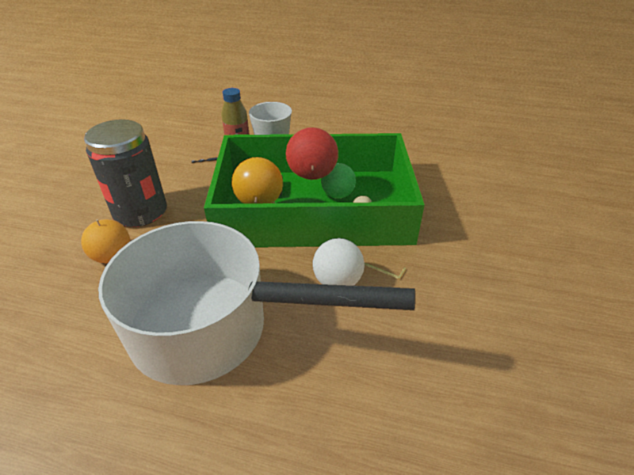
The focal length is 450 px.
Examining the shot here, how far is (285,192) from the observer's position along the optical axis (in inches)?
29.62

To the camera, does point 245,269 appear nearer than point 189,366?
No

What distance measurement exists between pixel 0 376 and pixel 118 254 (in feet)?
0.61

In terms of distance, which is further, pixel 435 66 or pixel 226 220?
pixel 435 66

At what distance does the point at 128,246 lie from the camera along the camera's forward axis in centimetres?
52.1

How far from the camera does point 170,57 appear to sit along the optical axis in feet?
4.02

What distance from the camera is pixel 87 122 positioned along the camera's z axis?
94.7cm

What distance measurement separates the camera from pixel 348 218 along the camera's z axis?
623mm

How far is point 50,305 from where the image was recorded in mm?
575

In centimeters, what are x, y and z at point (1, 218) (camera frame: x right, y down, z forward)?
(-49.9, -3.1, 70.8)

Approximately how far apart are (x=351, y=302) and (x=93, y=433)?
29.2 centimetres

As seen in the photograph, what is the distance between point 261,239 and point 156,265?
15.0 cm

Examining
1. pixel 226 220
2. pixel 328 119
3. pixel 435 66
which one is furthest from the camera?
pixel 435 66

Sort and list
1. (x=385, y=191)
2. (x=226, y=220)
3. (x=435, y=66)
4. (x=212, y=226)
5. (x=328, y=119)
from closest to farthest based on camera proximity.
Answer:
(x=212, y=226) < (x=226, y=220) < (x=385, y=191) < (x=328, y=119) < (x=435, y=66)

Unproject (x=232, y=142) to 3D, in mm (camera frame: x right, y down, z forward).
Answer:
(-142, -161, 755)

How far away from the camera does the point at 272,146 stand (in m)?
0.76

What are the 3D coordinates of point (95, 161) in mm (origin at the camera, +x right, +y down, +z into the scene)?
(-302, -104, 610)

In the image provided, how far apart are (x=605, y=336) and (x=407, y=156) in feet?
1.18

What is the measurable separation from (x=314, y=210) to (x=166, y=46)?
95.5 centimetres

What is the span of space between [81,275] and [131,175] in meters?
0.15

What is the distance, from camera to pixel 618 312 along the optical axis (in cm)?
56.6

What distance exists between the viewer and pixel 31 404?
1.559 ft
